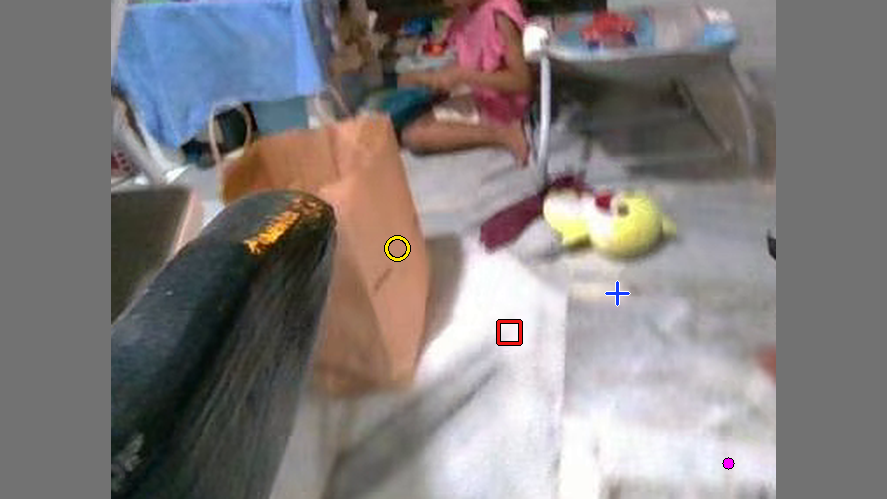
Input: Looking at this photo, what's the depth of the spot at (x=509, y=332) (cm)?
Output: The distance from the camera to the spot at (x=509, y=332) is 117.9 cm.
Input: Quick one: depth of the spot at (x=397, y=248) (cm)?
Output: The spot at (x=397, y=248) is at a depth of 108.6 cm.
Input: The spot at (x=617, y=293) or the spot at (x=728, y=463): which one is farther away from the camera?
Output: When the spot at (x=617, y=293) and the spot at (x=728, y=463) are compared by camera distance, the farther is the spot at (x=617, y=293).
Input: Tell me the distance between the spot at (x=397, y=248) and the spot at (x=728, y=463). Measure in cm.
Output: Between the spot at (x=397, y=248) and the spot at (x=728, y=463), the distance is 54.9 cm.
